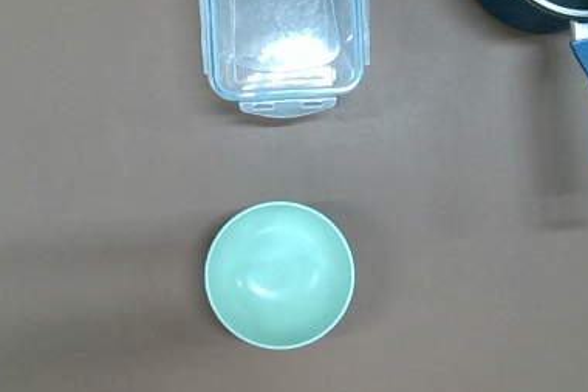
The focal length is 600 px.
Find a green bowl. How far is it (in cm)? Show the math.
Pixel: (279, 264)
Edges: (205, 275), (353, 275)
Size in pixels = 353 - 205 = 148 px
Real size ≈ 13.6 cm
Distance from the camera = focal length * real size / size in pixels = 600 * 13.6 / 148 = 55.1 cm
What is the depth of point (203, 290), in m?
0.586
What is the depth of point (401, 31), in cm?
56.1
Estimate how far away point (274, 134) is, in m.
0.572
